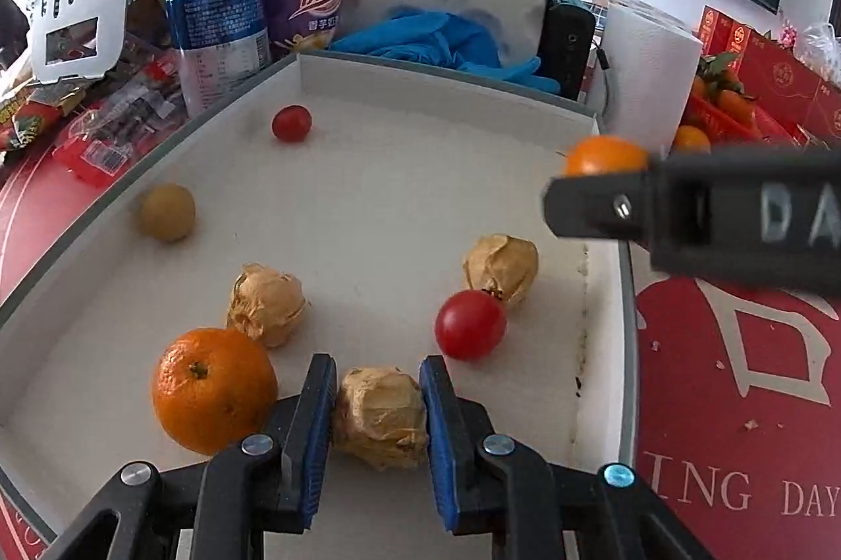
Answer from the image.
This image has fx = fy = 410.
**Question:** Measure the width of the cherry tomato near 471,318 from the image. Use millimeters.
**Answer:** 23 mm

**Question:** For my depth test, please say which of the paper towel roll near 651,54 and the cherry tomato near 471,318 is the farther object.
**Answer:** the paper towel roll

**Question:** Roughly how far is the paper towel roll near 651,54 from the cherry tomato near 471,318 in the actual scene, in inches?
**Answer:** 9.1 in

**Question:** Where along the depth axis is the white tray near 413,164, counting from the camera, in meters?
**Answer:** 0.213 m

